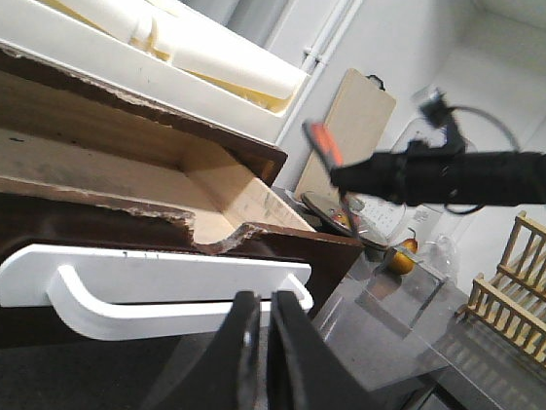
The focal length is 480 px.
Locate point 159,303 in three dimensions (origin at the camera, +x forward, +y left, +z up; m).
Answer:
(0.269, 0.063, -0.055)

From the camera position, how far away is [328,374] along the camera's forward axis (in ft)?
0.26

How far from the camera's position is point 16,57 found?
270 millimetres

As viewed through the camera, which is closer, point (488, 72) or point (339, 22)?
point (339, 22)

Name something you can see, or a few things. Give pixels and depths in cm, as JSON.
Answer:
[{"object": "dark brown drawer", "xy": [15, 239], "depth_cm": 19.7}]

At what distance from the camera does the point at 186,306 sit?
0.25 m

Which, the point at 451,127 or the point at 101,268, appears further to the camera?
the point at 451,127

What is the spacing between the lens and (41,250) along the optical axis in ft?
0.67

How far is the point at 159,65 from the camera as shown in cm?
34.0

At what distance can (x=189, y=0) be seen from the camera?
995 millimetres

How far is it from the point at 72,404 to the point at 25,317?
153 millimetres

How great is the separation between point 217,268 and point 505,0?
148.9 cm

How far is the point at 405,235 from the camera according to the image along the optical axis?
1.33m

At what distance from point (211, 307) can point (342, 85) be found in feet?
3.85

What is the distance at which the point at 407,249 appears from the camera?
123.8 cm

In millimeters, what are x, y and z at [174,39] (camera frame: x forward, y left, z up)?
(342, 71, 119)

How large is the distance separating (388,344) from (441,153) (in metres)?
0.38

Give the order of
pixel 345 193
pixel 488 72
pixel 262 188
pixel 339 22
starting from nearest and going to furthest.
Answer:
pixel 262 188 < pixel 345 193 < pixel 339 22 < pixel 488 72
